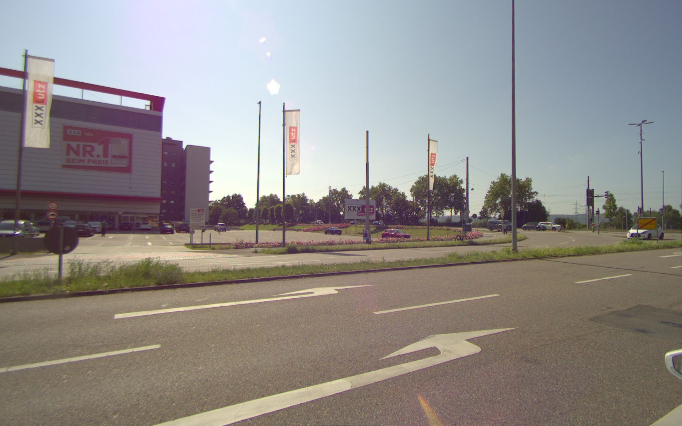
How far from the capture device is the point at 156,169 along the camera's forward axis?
249ft

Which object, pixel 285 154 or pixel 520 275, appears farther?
pixel 285 154

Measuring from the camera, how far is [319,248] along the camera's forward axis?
77.9ft

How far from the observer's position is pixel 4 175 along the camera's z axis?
208 ft

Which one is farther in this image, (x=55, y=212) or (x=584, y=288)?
(x=55, y=212)

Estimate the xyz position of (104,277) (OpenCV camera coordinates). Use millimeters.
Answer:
(-5160, 1290, 7535)

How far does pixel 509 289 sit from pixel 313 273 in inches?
179

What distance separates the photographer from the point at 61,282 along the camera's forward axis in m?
6.71

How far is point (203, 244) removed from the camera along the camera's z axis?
28.2 metres

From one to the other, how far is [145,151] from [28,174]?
64.8 feet

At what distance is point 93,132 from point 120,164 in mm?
7538

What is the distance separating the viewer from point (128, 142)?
7314 centimetres

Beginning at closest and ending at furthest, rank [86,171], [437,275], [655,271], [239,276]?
[239,276], [437,275], [655,271], [86,171]

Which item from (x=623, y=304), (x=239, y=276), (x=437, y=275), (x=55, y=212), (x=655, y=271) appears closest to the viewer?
(x=623, y=304)

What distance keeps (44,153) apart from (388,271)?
82062 millimetres

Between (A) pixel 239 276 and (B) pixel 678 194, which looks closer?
(A) pixel 239 276

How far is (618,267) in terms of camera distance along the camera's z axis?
1105 cm

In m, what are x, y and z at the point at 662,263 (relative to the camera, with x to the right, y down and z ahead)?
(11.00, 1.57, 12.04)

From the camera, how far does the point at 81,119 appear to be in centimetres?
6927

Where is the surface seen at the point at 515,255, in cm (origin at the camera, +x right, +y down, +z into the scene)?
(652, 147, 1326)

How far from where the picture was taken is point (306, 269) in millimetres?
8984

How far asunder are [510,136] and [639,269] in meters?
6.73

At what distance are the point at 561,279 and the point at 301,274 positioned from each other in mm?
6438
